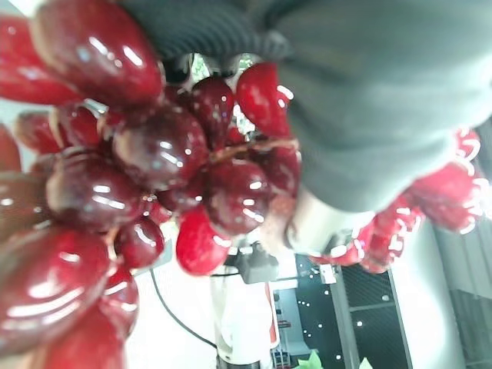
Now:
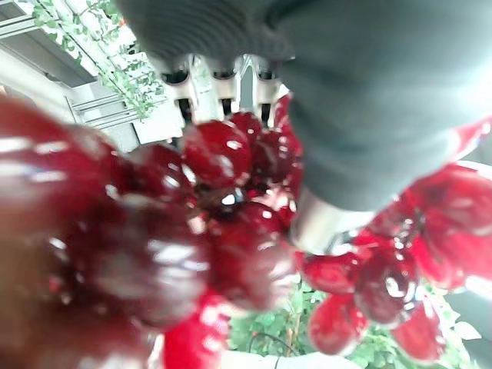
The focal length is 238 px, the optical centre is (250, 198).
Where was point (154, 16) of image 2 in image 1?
moved
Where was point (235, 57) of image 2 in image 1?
on the gripper
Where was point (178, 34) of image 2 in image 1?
on the gripper
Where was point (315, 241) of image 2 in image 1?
on the gripper
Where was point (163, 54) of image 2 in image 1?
on the gripper
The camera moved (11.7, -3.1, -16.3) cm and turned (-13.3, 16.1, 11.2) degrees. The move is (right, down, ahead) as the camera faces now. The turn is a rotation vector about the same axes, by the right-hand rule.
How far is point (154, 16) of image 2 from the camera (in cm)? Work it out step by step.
Same point in image 1: it moved, so can't triangulate
Estimated depth ≈ 6.4 cm
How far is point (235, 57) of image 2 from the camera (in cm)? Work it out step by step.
Same point in image 1: it moves with the camera, so can't triangulate
Estimated depth ≈ 7.7 cm
